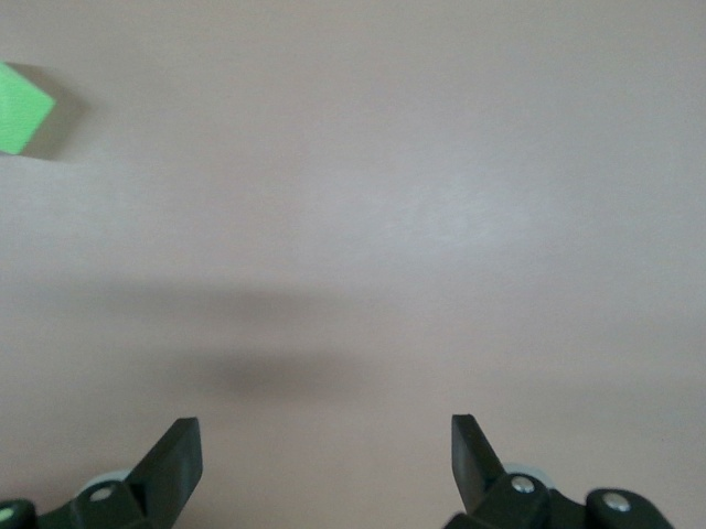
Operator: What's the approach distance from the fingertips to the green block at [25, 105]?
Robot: 8.8 inches.
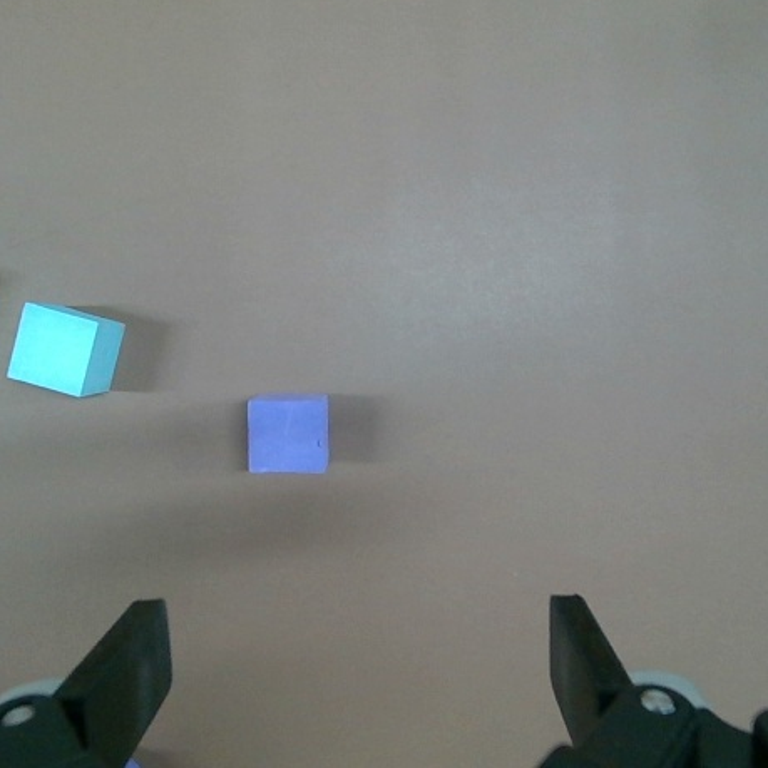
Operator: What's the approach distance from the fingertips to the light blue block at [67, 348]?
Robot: 13.7 inches.
